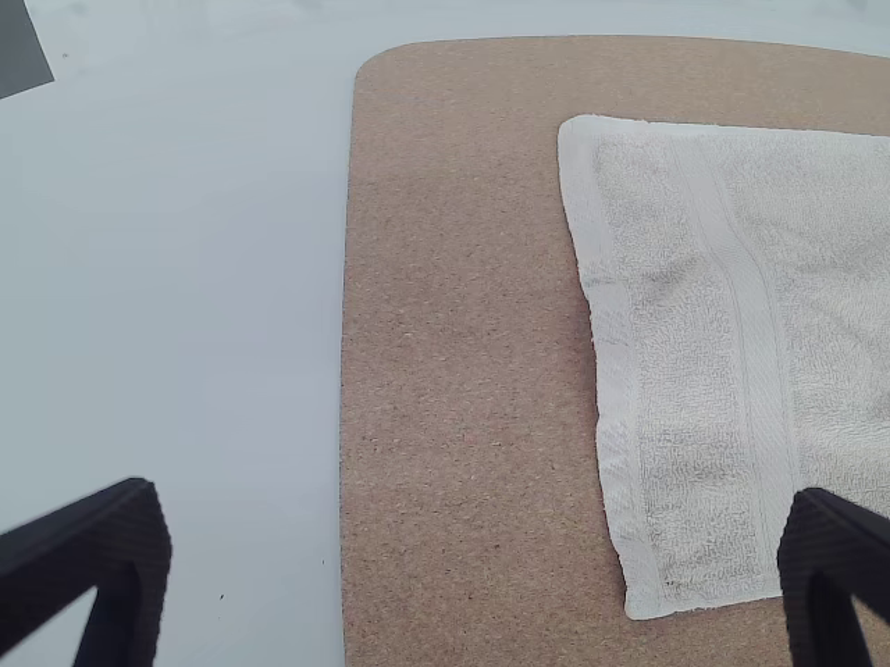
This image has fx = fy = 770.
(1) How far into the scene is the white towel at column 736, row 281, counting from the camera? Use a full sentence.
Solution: The camera sees the white towel at column 736, row 281 at a depth of 347 millimeters.
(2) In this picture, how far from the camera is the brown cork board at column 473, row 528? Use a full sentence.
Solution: The distance from the camera to the brown cork board at column 473, row 528 is 288 millimeters.
